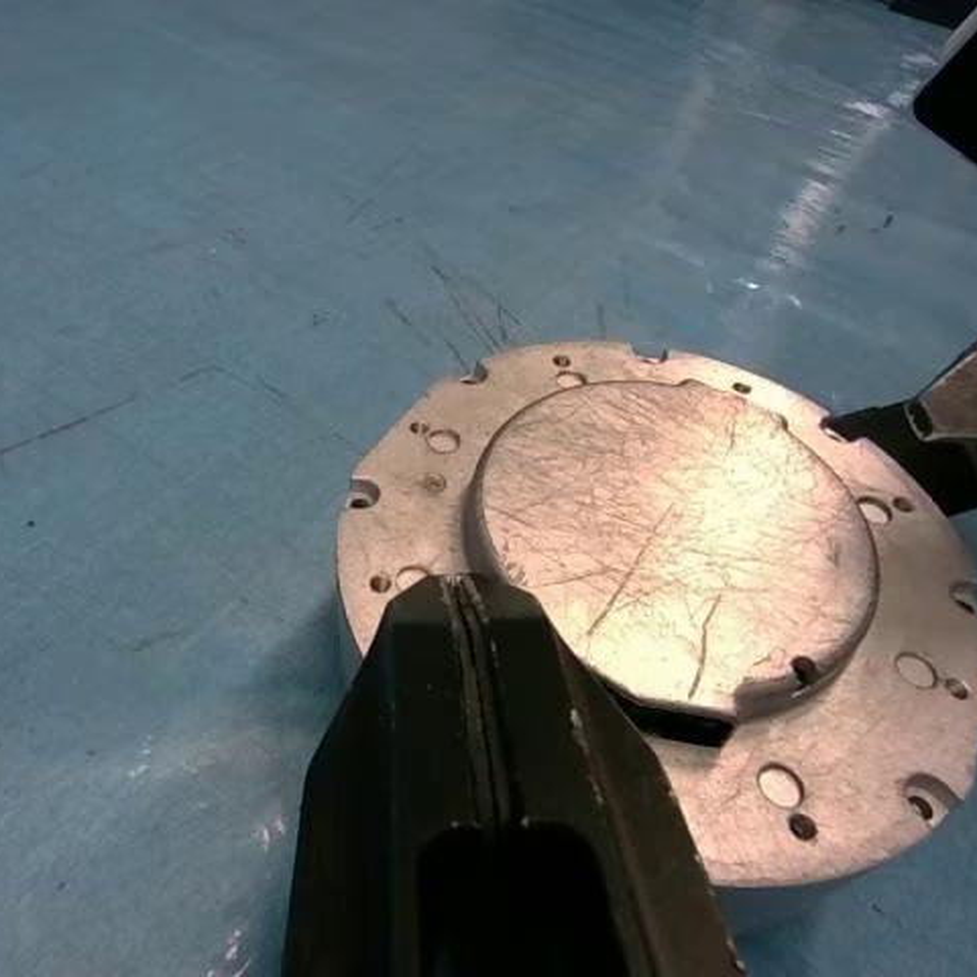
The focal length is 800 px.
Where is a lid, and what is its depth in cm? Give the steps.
Location: (672, 542)
Edges: (542, 399), (816, 674)
Size in pixels = sqrt((816 - 542)**2 + (674 - 399)**2) = 388 px
Real size ~ 5.6 cm
Depth = focal length * real size / size in pixels = 800 * 5.6 / 388 = 11.5 cm
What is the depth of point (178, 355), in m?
0.18
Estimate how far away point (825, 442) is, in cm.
13.1
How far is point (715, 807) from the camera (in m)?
0.09
